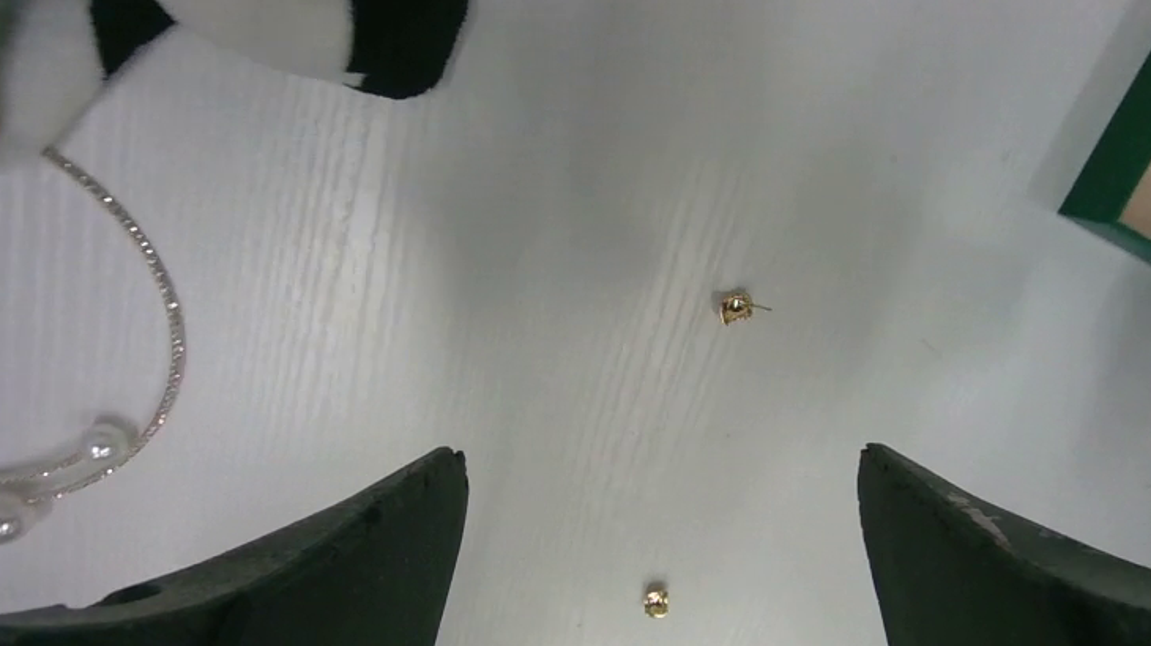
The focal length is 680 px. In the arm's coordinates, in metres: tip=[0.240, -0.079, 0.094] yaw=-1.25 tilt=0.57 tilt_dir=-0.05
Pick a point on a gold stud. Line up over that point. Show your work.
Gold stud: at (655, 599)
Going straight down, the gripper lands at: (602, 346)
Gap right in the picture ≈ 0.017 m
Gap up in the picture ≈ -0.108 m
Picture right, in the arm's axes = (cos(yaw), sin(yaw)) = (cos(-1.25), sin(-1.25)) = (0.315, -0.949)
Picture up, in the arm's axes = (-sin(yaw), cos(yaw)) = (0.949, 0.315)
Move = gap right · picture right + gap up · picture up = 0.017 · (0.315, -0.949) + (-0.108) · (0.949, 0.315) = (-0.097, -0.050) m
Target = tip + move = (0.240, -0.079) + (-0.097, -0.050) = (0.143, -0.129) m
Length of the move = √((-0.097)² + (-0.050)²) = 0.109 m
Lined up before the move (within 0.02 m)? 0.109 ≥ 0.02, so no
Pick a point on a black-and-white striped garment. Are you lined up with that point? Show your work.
Black-and-white striped garment: at (366, 43)
Going straight down, the gripper lands at: (602, 346)
Gap right in the picture ≈ -0.056 m
Gap up in the picture ≈ 0.087 m
Picture right, in the arm's axes = (cos(yaw), sin(yaw)) = (cos(-1.25), sin(-1.25)) = (0.315, -0.949)
Picture up, in the arm's axes = (-sin(yaw), cos(yaw)) = (0.949, 0.315)
Move = gap right · picture right + gap up · picture up = -0.056 · (0.315, -0.949) + 0.087 · (0.949, 0.315) = (0.065, 0.081) m
Target = tip + move = (0.240, -0.079) + (0.065, 0.081) = (0.305, 0.002) m
Length of the move = √(0.065² + 0.081²) = 0.104 m
Lined up (within 0.02 m)? 0.104 ≥ 0.02, so no
